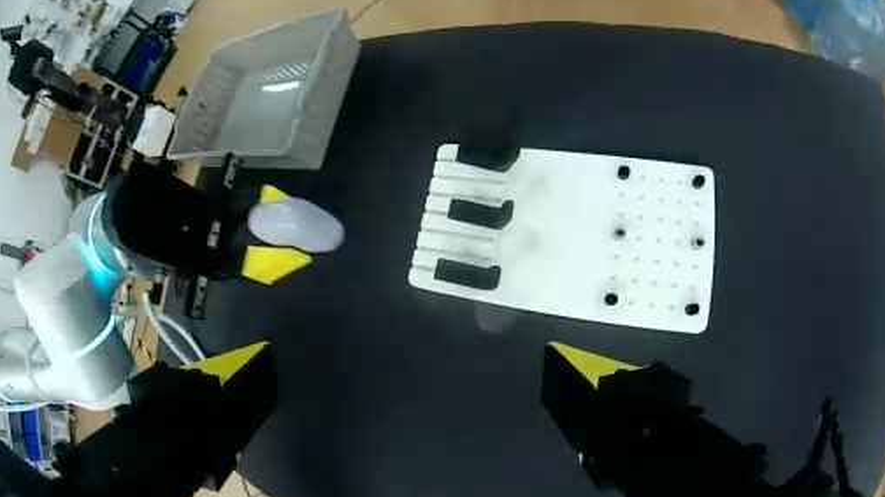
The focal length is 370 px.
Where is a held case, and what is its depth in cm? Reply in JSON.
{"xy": [299, 223], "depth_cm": 20.3}
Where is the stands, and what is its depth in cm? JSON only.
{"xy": [478, 213], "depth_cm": 34.6}
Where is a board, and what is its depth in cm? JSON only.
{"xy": [585, 250], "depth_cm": 31.5}
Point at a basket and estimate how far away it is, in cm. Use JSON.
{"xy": [262, 92], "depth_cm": 59.1}
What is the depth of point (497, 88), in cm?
40.7
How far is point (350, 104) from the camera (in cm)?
49.2
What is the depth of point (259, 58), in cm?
59.0
